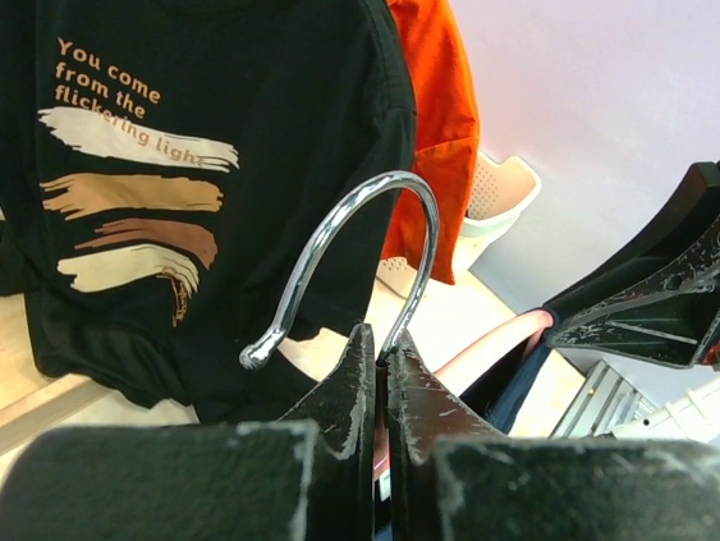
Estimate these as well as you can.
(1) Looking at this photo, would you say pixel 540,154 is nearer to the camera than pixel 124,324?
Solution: No.
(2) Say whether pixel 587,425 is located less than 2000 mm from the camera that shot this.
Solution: Yes.
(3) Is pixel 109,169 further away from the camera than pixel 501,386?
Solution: Yes.
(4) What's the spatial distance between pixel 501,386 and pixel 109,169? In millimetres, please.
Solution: 396 mm.
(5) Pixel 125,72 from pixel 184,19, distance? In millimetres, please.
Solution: 80 mm.
